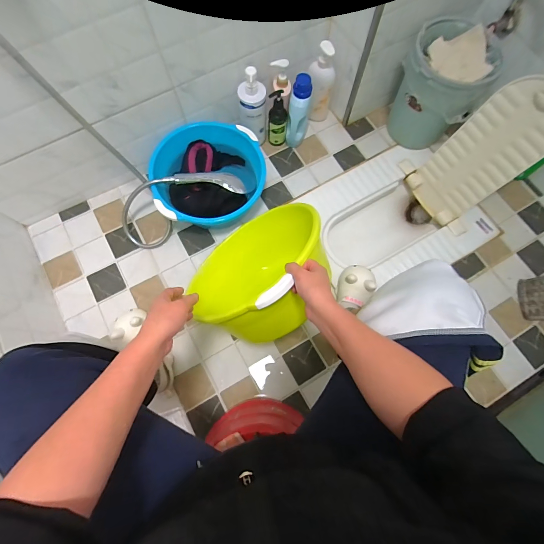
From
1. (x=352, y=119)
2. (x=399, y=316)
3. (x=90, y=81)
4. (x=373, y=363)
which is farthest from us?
(x=352, y=119)

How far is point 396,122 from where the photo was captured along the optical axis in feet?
3.345

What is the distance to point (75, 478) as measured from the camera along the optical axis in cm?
26.0

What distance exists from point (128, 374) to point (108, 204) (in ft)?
2.607

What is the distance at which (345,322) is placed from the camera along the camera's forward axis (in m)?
0.418

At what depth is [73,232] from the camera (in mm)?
933

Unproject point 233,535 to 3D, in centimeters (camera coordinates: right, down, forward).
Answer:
(-2.6, 18.0, 20.1)

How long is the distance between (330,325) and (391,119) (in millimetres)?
918

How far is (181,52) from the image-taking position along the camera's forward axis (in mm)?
745

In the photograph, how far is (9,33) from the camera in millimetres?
535

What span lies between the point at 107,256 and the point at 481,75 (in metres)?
1.218

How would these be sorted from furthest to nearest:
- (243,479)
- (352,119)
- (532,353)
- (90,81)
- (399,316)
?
(352,119) > (532,353) > (90,81) > (399,316) > (243,479)

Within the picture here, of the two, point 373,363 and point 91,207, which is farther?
point 91,207

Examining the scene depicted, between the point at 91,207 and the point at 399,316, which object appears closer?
the point at 399,316

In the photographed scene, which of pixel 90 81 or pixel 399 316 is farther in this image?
pixel 90 81

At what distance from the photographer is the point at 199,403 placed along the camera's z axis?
0.803 meters

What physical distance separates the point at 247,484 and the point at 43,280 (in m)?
0.907

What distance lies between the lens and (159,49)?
714 mm

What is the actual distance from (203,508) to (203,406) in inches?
24.15

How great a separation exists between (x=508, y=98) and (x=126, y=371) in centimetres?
109.3

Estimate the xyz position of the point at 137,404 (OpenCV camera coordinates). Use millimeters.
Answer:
(-161, 160, 355)

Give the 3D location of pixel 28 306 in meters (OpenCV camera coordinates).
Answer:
(-0.613, 0.088, 0.745)

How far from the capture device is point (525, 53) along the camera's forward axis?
0.897m
